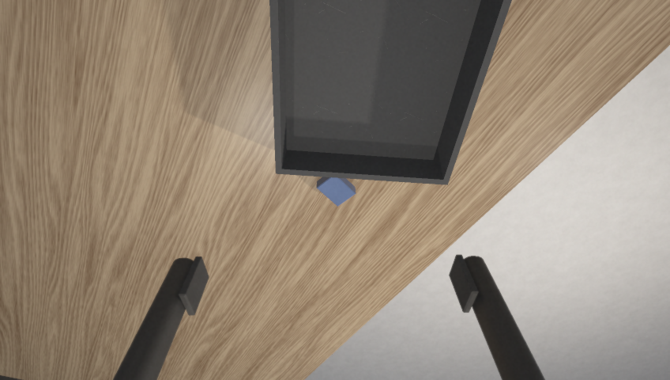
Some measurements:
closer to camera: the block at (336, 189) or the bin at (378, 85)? bin
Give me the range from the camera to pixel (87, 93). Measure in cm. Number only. 39.0
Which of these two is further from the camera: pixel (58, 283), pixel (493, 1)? pixel (58, 283)
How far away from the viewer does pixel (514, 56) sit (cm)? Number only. 36.7
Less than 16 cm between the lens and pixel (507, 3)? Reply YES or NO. NO
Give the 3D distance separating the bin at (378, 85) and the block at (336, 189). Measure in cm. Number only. 15.5
